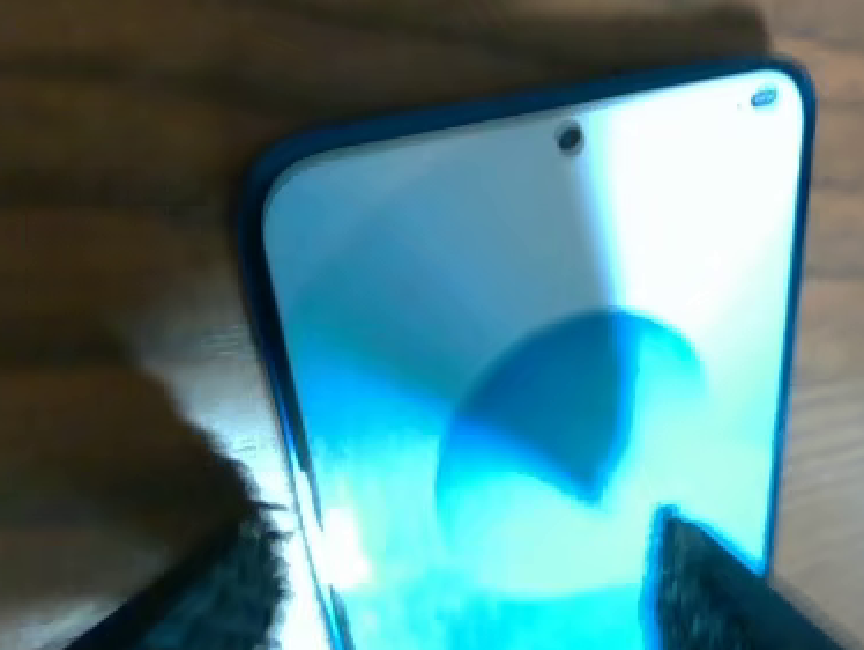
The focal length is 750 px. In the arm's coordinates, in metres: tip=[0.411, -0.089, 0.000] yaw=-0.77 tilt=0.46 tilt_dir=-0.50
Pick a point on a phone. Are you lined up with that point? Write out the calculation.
Phone: pixel (518, 253)
Going straight down, the gripper lands at: (441, 537)
Offset right in the picture ~ 0.009 m
Offset up in the picture ~ 0.039 m
Picture right, in the arm's axes = (cos(yaw), sin(yaw)) = (cos(-0.77), sin(-0.77)) = (0.718, -0.696)
Picture up, in the arm's axes = (-sin(yaw), cos(yaw)) = (0.696, 0.718)
Move = offset right * picture right + offset up * picture up = 0.009 * (0.718, -0.696) + 0.039 * (0.696, 0.718) = (0.034, 0.022) m
Target = tip + move = (0.411, -0.089) + (0.034, 0.022) = (0.445, -0.067) m
Distance to move = sqrt(0.034**2 + 0.022**2) = 0.040 m
Lined up (within 0.02 m)? 0.040 >= 0.02, so no
